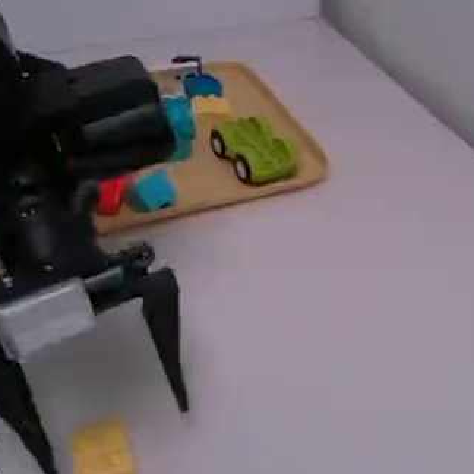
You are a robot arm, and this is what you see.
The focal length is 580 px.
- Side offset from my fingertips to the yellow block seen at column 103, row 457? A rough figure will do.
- left: 95 millimetres
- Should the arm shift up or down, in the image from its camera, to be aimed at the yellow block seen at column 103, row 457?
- down
